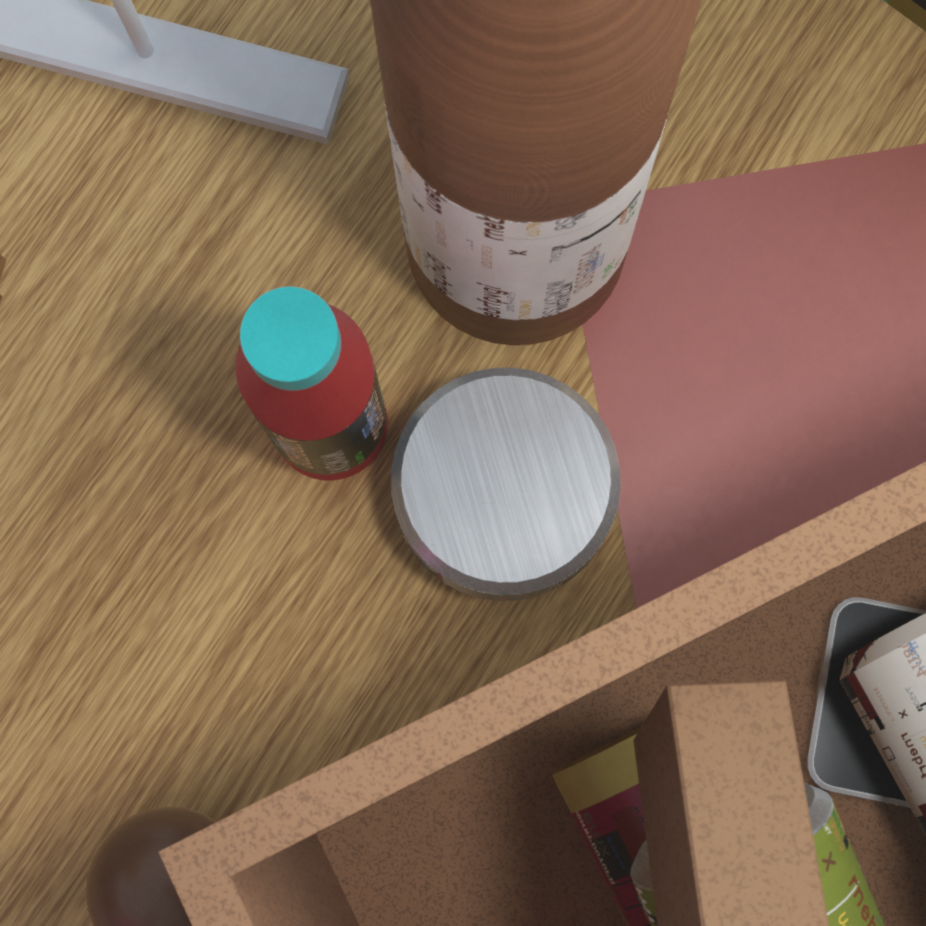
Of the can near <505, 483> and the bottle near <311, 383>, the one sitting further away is the can.
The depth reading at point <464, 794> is 63 centimeters.
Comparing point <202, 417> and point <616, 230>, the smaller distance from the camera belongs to point <616, 230>.
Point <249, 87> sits 67 centimeters from the camera.
